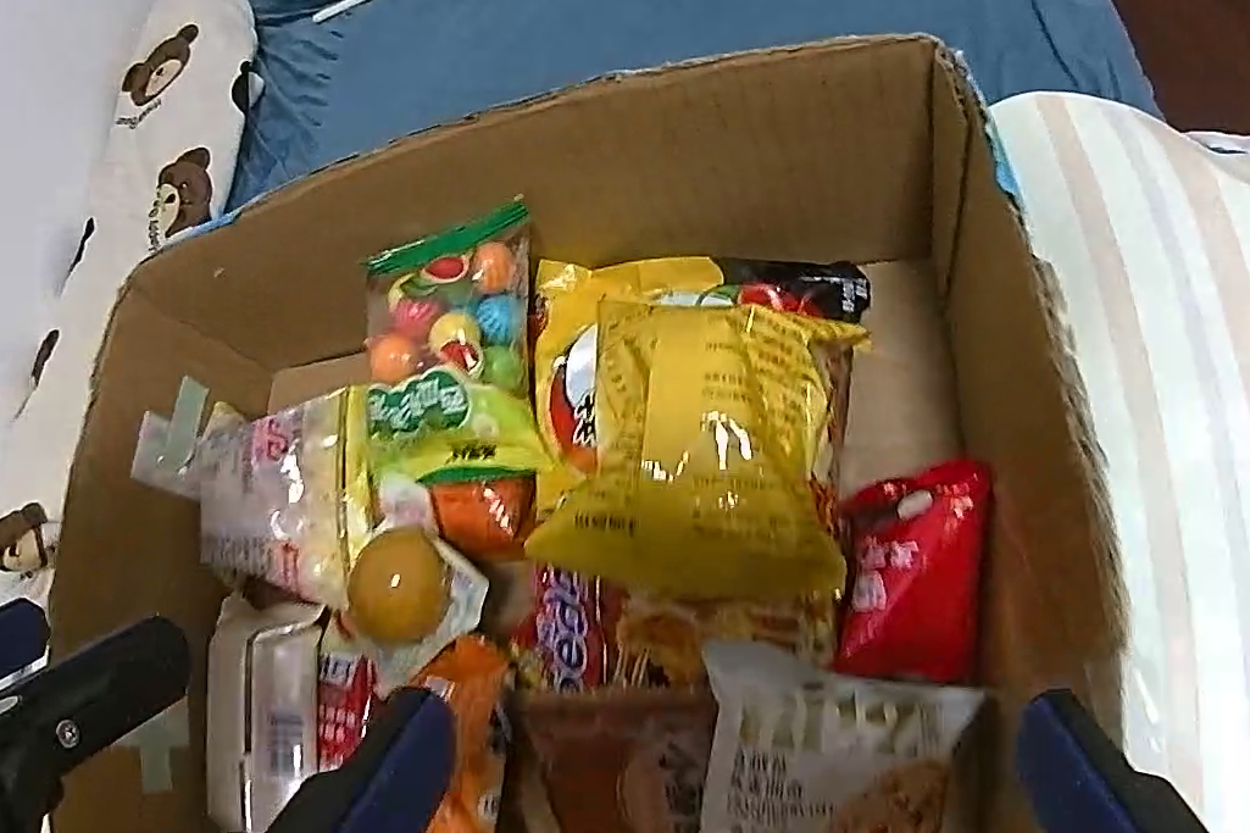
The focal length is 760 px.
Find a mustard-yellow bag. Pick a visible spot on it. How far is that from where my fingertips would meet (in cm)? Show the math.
Where the fingertips would meet: pixel (743, 689), depth ≈ 12.9 cm
Mustard-yellow bag: pixel (715, 405), depth ≈ 18.7 cm
Forward = object depth - fingertip depth = 18.7 - 12.9 = 5.8 cm
Right of the fingertips ≈ -0.6 cm
Down from the fingertips ≈ -5.5 cm
Distance = √(forward² + right² + down²) = √(5.8² + (-0.6)² + (-5.5)²) = 8.0 cm
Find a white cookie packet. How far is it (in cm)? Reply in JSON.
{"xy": [831, 775], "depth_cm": 18.3}
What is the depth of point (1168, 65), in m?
1.09
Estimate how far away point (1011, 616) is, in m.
0.18
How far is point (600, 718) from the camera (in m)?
0.20
